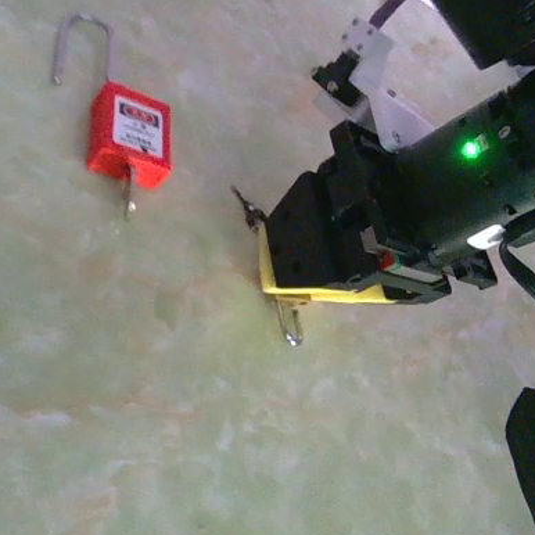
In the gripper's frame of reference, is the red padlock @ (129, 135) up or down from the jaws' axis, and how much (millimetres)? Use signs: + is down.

28

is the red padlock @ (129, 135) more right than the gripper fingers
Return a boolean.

false

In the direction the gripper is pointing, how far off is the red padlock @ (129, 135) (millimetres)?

185

